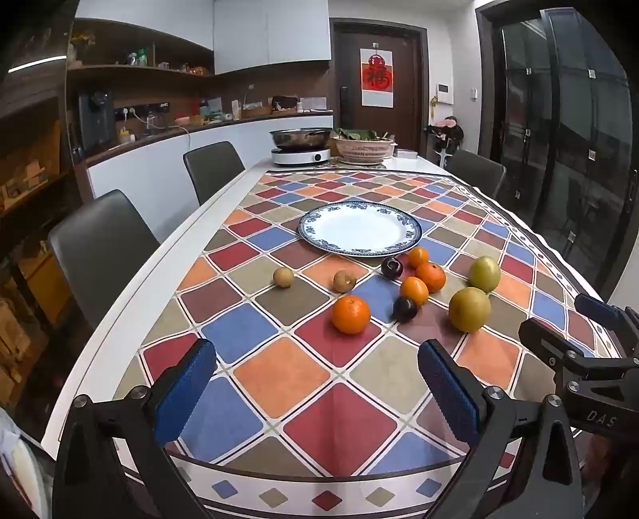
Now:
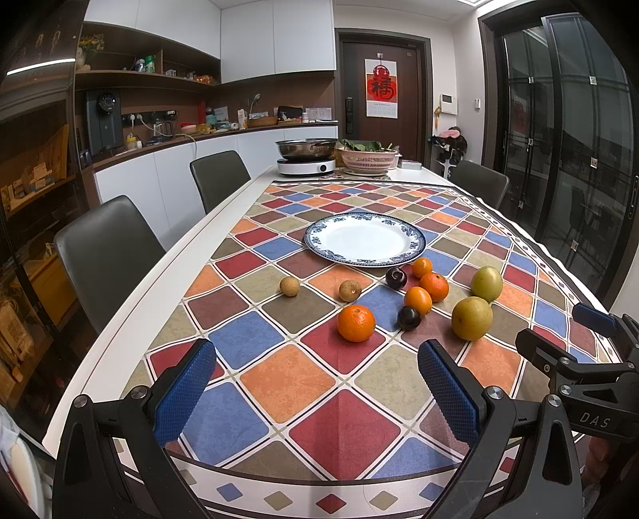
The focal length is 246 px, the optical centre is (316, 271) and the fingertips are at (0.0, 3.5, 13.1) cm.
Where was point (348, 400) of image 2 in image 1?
[343, 394]
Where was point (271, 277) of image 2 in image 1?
[264, 268]
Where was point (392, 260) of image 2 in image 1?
[387, 249]
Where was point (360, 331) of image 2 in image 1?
[355, 322]
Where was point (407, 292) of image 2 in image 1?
[403, 282]
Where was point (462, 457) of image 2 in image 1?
[459, 453]
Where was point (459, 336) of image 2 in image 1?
[456, 327]
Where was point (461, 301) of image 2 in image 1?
[458, 292]
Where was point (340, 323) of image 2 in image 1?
[334, 314]
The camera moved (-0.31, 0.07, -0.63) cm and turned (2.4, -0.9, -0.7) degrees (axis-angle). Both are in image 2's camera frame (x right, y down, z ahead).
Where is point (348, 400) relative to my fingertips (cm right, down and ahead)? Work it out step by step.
Same point in image 1: (343, 394)
Lens distortion: too large to triangulate
Estimated depth ≈ 19.3 cm
Right of the camera ≈ 2.8 cm
Down from the camera ≈ 11.3 cm
Offset = (right, down, depth) - fingertips = (2.8, 11.3, 19.3) - (0.0, 3.5, 13.1) = (2.8, 7.8, 6.2) cm
Would the fingertips close on that exact spot? no
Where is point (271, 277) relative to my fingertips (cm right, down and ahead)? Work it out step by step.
Same point in image 1: (264, 268)
Lens distortion: small
Without the rotation = (264, 268) rotated by (-2.4, 0.9, 0.7) degrees = (268, 278)
Parallax in x = 268 - 271 = -3 px, too small to triangulate
Estimated depth ≈ 35.7 cm
Right of the camera ≈ -6.7 cm
Down from the camera ≈ 0.9 cm
Offset = (right, down, depth) - fingertips = (-6.7, 0.9, 35.7) - (0.0, 3.5, 13.1) = (-6.7, -2.6, 22.6) cm
Would the fingertips close on that exact spot? no
